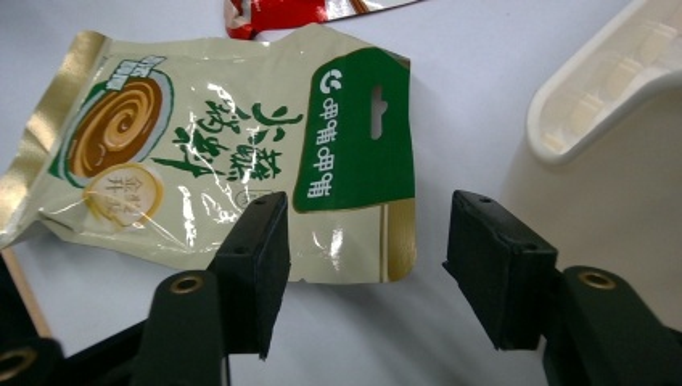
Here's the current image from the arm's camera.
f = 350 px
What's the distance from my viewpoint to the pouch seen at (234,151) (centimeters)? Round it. 16 centimeters
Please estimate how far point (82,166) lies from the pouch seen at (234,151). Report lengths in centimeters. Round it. 6 centimeters
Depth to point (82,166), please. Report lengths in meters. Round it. 0.14 meters
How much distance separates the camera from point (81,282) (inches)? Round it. 6 inches
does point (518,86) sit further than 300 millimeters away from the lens no
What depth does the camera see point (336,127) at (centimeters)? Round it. 14 centimeters
